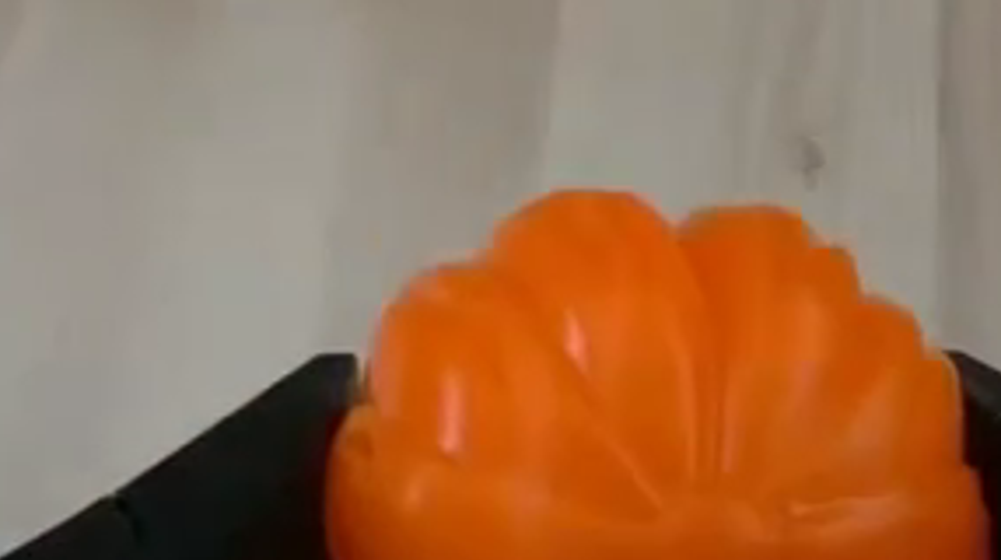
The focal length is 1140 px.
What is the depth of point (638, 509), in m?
0.072
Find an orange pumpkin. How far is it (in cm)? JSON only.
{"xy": [659, 554], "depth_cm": 7.1}
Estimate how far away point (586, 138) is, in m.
0.267
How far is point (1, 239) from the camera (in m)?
0.263
